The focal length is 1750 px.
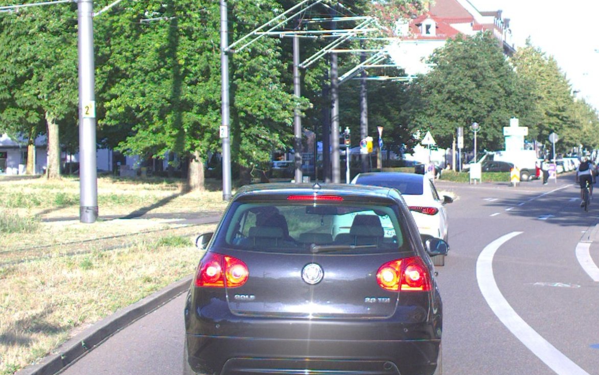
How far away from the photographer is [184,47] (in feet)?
200

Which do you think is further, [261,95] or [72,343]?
[261,95]

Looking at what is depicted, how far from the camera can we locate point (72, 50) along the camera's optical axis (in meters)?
63.8

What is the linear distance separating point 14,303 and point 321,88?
2104 inches

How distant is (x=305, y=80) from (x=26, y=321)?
56066mm

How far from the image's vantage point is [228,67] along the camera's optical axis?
205 feet

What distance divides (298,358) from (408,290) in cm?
81

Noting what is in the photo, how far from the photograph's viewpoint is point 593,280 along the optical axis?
1014 inches

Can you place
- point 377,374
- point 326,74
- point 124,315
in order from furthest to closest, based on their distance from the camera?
point 326,74 → point 124,315 → point 377,374

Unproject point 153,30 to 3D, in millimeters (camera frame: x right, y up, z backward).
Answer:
(-5292, 5624, -63470)

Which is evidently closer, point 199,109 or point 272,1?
point 272,1

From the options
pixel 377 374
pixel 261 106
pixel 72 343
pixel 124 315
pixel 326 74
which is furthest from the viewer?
pixel 326 74

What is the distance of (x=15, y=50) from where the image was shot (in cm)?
7254

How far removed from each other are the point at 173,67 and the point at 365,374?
168 feet

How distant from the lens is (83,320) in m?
16.2

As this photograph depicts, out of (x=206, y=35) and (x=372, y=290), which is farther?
(x=206, y=35)

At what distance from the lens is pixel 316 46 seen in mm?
72381

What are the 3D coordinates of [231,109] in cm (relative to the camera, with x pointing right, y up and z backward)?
(-246, 280, -6316)

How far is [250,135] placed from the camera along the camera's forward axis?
63.0 m

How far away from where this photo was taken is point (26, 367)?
12826mm

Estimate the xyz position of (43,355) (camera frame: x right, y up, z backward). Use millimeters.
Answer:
(-1991, -1300, -13683)

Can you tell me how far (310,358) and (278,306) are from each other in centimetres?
38

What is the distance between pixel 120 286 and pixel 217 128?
1682 inches
